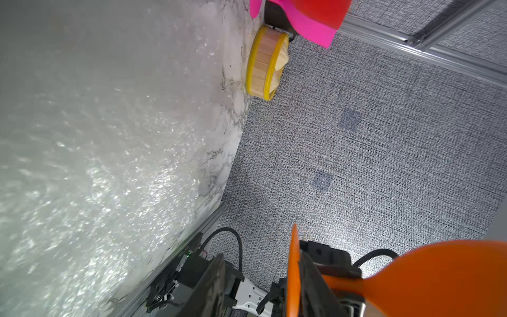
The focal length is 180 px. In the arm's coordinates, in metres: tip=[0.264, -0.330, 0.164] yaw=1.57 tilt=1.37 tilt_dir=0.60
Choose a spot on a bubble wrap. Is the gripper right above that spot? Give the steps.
Bubble wrap: pixel (111, 71)
Where the gripper would land: (27, 165)
Error right in the picture ≈ 0.073 m
Error up in the picture ≈ -0.017 m (as if seen from straight overhead; perspective puts the point's pixel above the landing spot)
Picture right, in the arm's axes = (cos(yaw), sin(yaw)) = (cos(1.57), sin(1.57)) = (0.001, 1.000)
Picture up, in the arm's axes = (-sin(yaw), cos(yaw)) = (-1.000, 0.001)
Move = error right × picture right + error up × picture up = 0.073 × (0.001, 1.000) + (-0.017) × (-1.000, 0.001) = (0.017, 0.073) m
Target = tip + move = (0.264, -0.330) + (0.017, 0.073) = (0.281, -0.257) m
Distance to move = √(0.017² + 0.073²) = 0.075 m
Lined up (within 0.02 m)? 0.075 ≥ 0.02, so no
